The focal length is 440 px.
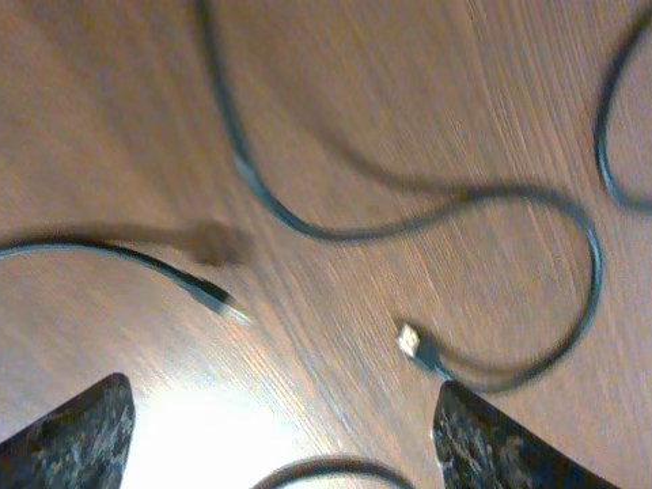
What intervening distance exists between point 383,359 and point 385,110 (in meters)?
0.14

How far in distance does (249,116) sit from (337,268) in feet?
0.31

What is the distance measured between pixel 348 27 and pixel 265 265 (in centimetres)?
12.6

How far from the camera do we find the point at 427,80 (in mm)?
234

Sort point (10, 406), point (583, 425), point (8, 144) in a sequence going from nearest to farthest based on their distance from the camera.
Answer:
point (8, 144) → point (10, 406) → point (583, 425)

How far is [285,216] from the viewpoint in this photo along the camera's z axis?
0.23 meters

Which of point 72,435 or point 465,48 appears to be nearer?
point 72,435

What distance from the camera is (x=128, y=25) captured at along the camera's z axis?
18.7 centimetres

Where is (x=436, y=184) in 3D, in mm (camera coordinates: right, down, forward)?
(61, -34, 251)

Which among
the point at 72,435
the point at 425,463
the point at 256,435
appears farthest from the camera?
the point at 425,463

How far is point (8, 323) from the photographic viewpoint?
0.20 meters

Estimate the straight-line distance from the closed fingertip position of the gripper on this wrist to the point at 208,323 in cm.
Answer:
15.0

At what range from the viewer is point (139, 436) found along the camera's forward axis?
0.785 ft

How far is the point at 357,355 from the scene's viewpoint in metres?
0.27

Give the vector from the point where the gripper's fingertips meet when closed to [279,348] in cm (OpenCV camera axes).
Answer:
(-1.9, 2.5, 15.5)

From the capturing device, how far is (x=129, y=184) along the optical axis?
0.20 metres

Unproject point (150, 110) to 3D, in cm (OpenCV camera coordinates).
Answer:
(-8.2, -6.2, 19.8)

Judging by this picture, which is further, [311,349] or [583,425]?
[583,425]

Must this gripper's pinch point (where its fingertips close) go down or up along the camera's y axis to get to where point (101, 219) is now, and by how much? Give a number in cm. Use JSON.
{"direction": "up", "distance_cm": 4.6}

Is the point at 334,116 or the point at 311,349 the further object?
the point at 311,349

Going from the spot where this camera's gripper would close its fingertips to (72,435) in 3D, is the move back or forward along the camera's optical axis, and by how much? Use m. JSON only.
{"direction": "back", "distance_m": 0.028}

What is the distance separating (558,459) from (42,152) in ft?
0.71

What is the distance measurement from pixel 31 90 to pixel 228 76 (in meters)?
0.09

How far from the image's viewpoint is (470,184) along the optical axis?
25.7 cm

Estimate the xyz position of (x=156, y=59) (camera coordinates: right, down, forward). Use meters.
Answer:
(-0.077, -0.084, 0.194)

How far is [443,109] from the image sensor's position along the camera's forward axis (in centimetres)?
24.0

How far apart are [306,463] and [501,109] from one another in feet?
0.79
